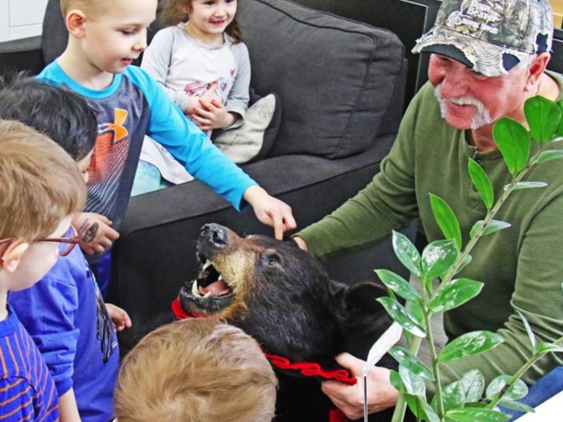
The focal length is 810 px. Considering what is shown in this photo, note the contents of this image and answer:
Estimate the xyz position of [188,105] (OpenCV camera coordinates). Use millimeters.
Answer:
(-266, -305, 2325)

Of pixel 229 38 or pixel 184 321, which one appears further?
pixel 229 38

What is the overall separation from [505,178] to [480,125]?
0.40ft

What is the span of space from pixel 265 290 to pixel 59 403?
517 millimetres

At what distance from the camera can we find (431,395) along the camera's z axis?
54.9 inches

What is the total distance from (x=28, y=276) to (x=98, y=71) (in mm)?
761

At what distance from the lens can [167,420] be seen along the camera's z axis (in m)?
0.92

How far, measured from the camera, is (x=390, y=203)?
1867 millimetres

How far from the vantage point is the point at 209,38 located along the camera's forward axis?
7.96 feet

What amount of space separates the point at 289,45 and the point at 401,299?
808 mm

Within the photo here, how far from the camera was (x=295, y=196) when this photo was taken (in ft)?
6.98

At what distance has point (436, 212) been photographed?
37.5 inches

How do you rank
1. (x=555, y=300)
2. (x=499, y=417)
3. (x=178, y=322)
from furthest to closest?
1. (x=555, y=300)
2. (x=178, y=322)
3. (x=499, y=417)

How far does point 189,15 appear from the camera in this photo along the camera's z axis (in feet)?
7.99

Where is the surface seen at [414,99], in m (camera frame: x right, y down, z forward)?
(0.29, -0.24, 1.80)

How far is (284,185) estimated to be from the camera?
2.13 metres

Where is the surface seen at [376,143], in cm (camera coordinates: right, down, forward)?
(27, -19, 235)

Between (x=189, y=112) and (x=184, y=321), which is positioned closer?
(x=184, y=321)

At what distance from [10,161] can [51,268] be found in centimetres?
22

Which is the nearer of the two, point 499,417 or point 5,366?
point 499,417

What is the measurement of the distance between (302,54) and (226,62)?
0.75 feet

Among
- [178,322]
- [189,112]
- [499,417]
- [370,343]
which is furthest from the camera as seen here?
[189,112]

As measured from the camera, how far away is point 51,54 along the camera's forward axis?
290cm
